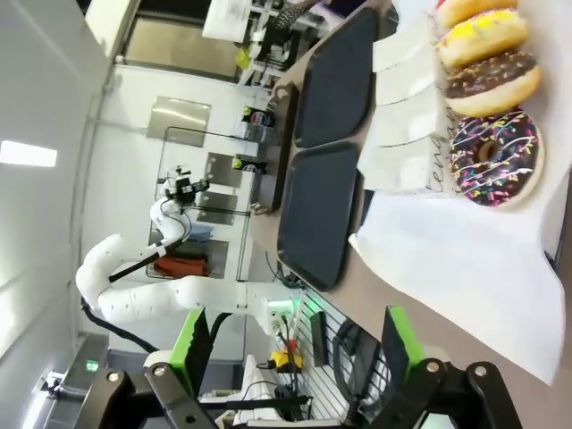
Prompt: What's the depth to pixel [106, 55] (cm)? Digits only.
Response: 275.9

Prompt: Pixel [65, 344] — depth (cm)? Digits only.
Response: 295.4

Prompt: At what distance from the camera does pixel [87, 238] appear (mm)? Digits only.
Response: 3309

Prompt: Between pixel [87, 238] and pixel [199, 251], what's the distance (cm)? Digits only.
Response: 137.5

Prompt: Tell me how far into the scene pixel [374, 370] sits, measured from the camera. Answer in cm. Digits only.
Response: 57.8

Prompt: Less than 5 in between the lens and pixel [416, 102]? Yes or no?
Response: no

